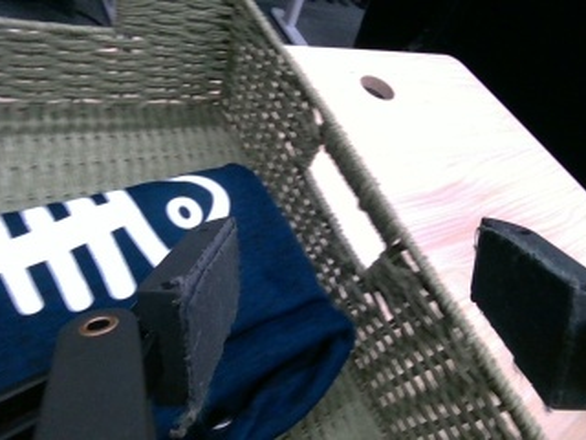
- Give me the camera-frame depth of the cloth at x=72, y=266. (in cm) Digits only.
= 20.8
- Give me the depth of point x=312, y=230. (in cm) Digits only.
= 27.5
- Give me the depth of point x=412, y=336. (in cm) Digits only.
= 20.7
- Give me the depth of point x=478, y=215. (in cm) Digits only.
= 42.9
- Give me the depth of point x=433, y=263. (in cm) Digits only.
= 36.2
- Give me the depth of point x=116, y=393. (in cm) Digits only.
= 5.3
